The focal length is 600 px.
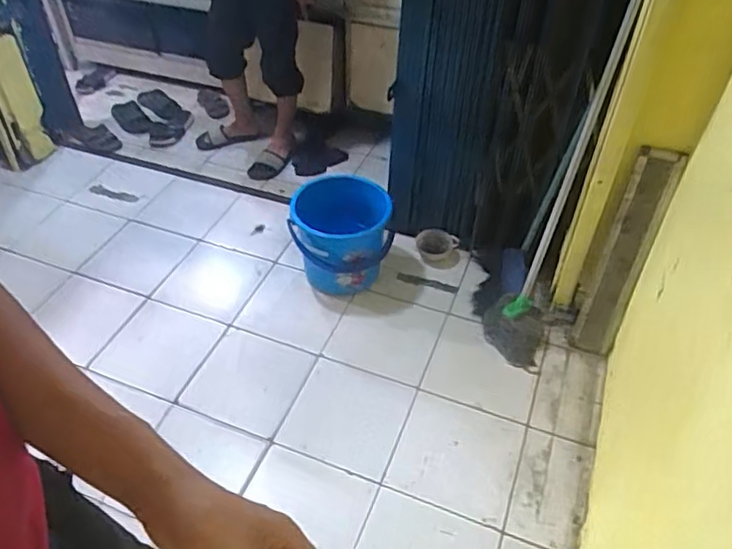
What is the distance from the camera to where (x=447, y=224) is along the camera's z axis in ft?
6.501

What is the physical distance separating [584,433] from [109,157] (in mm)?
1848

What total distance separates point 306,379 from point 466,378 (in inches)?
17.11

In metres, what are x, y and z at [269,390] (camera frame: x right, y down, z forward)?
(-0.260, 0.311, 1.604)

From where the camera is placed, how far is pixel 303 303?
1.803m

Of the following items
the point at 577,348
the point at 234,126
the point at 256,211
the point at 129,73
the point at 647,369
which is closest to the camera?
the point at 647,369

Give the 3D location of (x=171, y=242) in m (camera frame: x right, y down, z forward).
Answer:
(-0.649, -0.108, 1.984)

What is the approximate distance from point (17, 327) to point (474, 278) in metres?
1.603

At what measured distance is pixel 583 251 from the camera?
1727 mm

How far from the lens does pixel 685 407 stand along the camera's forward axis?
1438mm

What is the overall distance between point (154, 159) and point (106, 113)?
0.364 meters

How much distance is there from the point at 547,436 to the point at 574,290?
45.5 centimetres

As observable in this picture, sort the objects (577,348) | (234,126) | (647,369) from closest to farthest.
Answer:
1. (647,369)
2. (577,348)
3. (234,126)

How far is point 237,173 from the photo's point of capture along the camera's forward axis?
2.199 meters

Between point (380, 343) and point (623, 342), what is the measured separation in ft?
2.153

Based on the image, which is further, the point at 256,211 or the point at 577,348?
the point at 256,211

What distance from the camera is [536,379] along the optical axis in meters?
1.643

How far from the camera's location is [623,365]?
1634mm

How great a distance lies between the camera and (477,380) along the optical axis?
164.6 centimetres

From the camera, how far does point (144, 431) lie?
0.406 m

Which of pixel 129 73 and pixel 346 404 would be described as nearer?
pixel 346 404

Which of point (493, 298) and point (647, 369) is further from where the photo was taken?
point (493, 298)

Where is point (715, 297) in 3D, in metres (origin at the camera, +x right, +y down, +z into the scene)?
(0.823, 0.054, 1.451)
